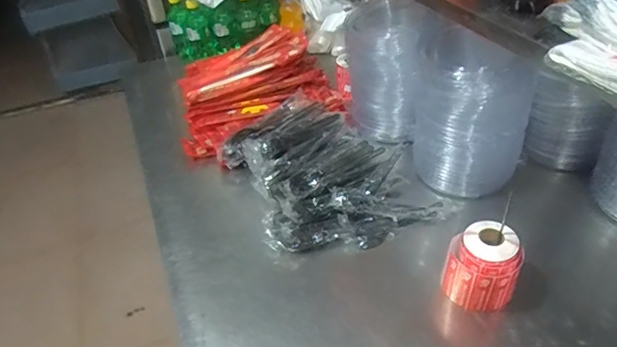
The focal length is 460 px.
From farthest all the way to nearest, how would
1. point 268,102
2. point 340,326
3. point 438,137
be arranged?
point 268,102 → point 438,137 → point 340,326

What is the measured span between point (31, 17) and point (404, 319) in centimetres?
262.6

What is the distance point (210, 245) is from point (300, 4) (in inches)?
30.52

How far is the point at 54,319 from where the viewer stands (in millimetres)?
1819

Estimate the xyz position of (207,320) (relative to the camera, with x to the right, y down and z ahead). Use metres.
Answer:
(-0.137, 0.200, 0.623)

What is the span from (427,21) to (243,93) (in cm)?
42.5

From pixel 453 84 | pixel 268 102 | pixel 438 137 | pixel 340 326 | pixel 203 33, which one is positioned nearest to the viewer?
pixel 340 326

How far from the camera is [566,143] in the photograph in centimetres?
81.1

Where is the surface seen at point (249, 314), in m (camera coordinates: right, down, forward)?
(-0.081, 0.193, 0.625)

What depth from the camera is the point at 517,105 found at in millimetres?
659

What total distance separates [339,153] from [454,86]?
0.214 metres

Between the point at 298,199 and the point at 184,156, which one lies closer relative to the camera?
the point at 298,199

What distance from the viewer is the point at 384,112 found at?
902 mm

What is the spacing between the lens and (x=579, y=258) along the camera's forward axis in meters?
0.776

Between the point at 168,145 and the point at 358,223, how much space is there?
17.74 inches

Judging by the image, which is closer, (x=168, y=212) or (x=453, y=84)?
(x=453, y=84)

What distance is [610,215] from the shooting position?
72.2 centimetres

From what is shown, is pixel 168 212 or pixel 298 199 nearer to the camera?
pixel 298 199

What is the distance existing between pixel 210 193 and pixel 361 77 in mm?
367

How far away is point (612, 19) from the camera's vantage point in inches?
16.99

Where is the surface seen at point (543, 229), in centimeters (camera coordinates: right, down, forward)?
(42.1, 10.0, 81.9)

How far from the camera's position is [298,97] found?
910 millimetres

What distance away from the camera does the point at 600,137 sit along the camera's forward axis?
0.733 meters
